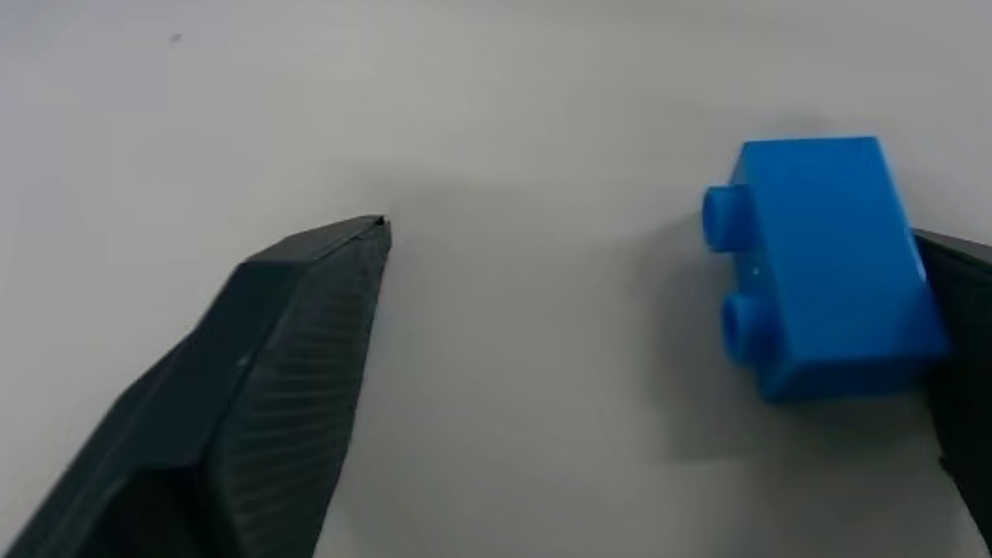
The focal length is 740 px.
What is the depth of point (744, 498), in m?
0.090
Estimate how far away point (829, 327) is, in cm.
8.5
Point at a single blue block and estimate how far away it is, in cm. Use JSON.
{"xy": [823, 269], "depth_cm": 8.8}
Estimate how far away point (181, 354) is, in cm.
6.4
